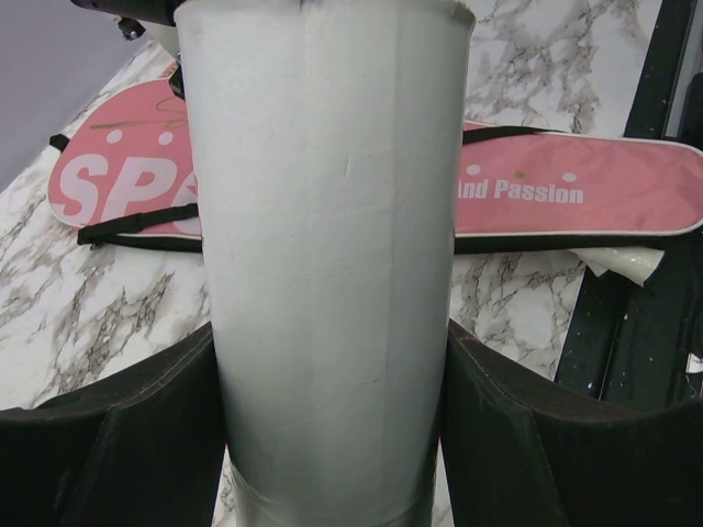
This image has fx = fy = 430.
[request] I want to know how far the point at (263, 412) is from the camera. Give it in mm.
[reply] The camera is 94 mm from the point at (263, 412).
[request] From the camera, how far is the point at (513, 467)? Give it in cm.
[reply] Maybe 7.0 cm.
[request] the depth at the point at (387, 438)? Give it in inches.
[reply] 3.8 in from the camera.
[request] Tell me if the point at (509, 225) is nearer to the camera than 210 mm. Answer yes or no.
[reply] No
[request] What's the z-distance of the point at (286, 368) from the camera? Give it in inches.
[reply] Looks like 3.5 in.
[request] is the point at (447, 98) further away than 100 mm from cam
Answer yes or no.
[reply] No
